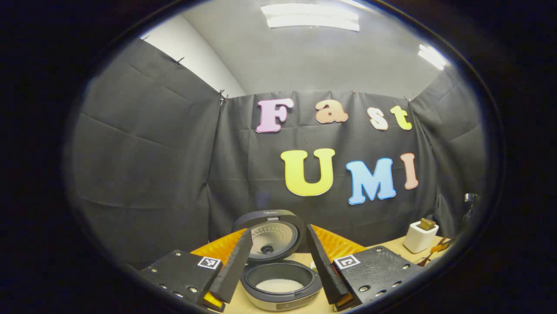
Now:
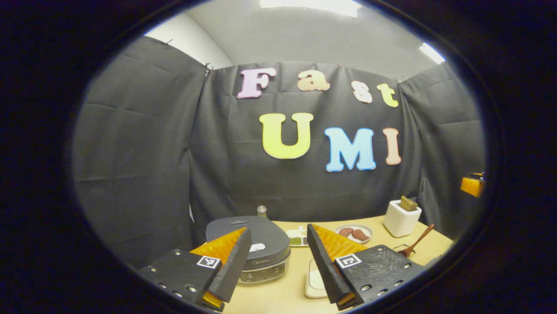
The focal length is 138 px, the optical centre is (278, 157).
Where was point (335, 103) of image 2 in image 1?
[354, 134]
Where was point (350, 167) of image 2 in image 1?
[371, 198]
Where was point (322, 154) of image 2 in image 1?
[345, 188]
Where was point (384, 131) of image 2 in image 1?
[402, 157]
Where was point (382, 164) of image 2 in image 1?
[401, 190]
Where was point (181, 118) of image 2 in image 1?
[198, 151]
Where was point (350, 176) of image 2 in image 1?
[372, 206]
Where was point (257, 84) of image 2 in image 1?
[276, 117]
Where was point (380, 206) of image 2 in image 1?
[400, 230]
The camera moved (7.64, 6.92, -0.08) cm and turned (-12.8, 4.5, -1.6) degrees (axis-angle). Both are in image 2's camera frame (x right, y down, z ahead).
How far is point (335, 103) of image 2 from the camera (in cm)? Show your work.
Same point in image 1: (354, 134)
Lens distortion: too large to triangulate
Depth by eye: about 84.3 cm
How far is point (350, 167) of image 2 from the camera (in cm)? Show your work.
Same point in image 1: (371, 198)
Lens distortion: too large to triangulate
Depth by eye: about 78.6 cm
